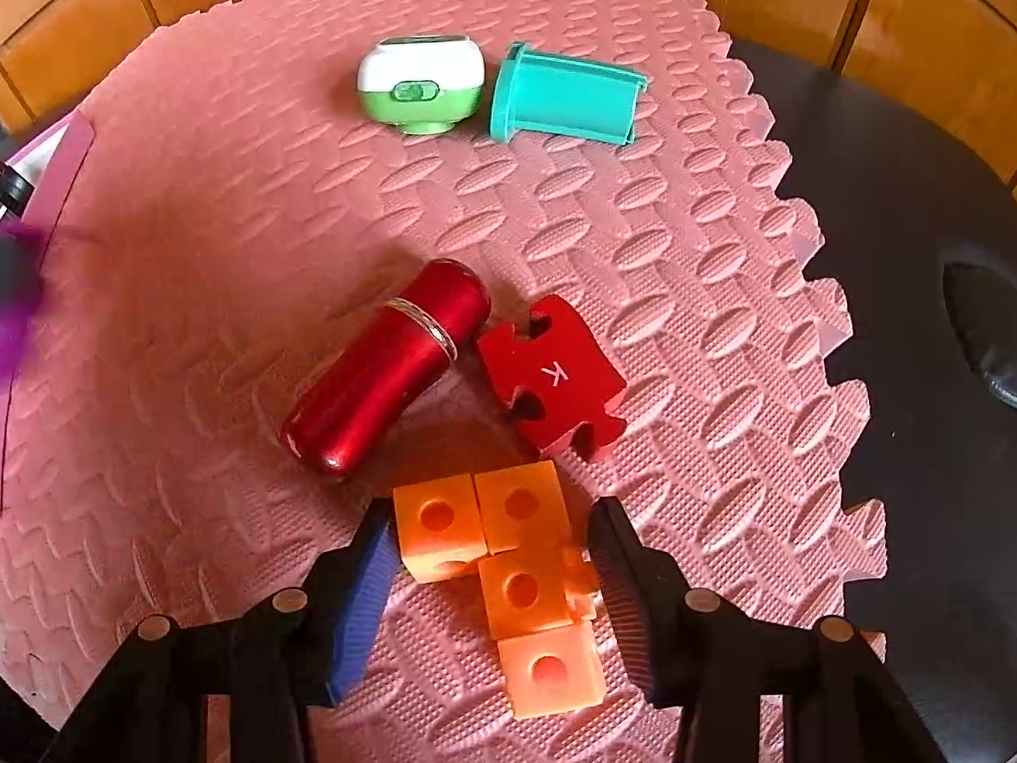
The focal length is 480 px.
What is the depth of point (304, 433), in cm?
11.4
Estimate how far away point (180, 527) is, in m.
0.126
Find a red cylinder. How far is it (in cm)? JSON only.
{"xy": [415, 335], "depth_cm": 12.3}
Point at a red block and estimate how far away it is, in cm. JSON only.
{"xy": [553, 377], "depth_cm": 12.6}
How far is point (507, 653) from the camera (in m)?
0.094
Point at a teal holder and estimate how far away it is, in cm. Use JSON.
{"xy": [553, 94], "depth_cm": 16.2}
